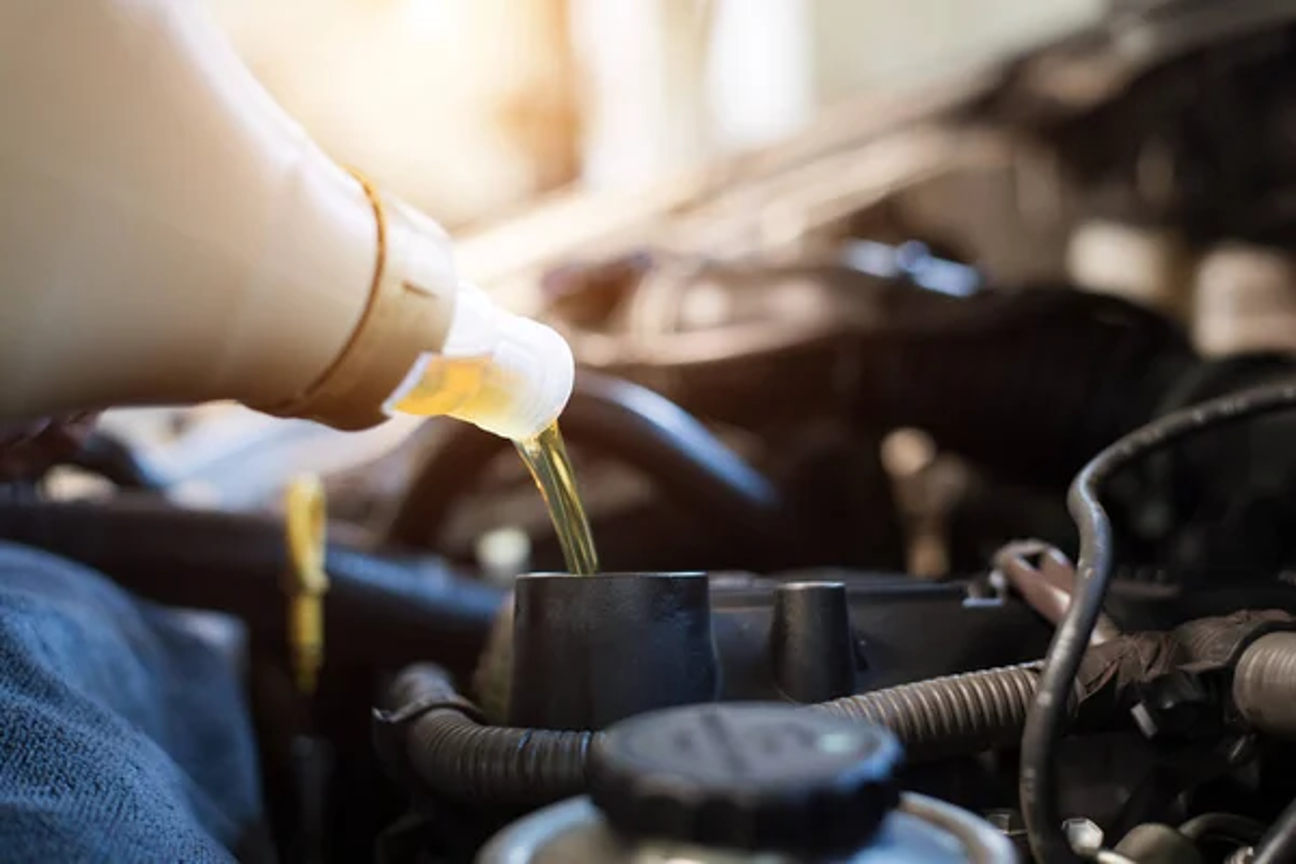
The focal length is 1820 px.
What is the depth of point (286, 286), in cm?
47.9
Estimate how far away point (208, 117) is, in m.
0.469
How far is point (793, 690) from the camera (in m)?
0.530
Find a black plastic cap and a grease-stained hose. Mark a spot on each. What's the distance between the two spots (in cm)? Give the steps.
Black plastic cap: at (748, 778), depth ≈ 37.5 cm
Grease-stained hose: at (558, 761), depth ≈ 48.1 cm
Difference across the image ≈ 4.7 cm
Depth difference = 48.1 - 37.5 = 10.6 cm
Distance = √(difference across the image² + depth difference²) = √(4.7² + 10.6²) = 11.6 cm
